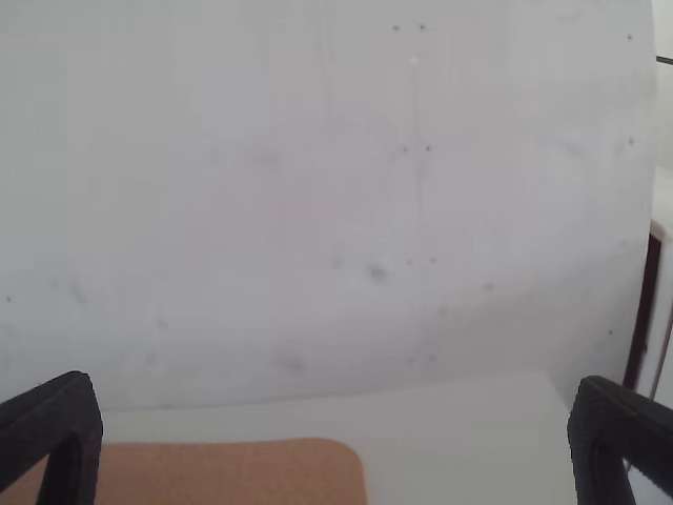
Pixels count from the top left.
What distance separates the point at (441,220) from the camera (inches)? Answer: ~29.5 in
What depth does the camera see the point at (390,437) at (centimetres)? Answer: ~45.2 cm
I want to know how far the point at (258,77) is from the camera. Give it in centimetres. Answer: ~65.7 cm
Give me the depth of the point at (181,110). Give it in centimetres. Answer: ~66.7 cm
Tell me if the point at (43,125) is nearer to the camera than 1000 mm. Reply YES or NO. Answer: YES
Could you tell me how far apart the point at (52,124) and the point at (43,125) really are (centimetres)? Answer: ~1.4 cm
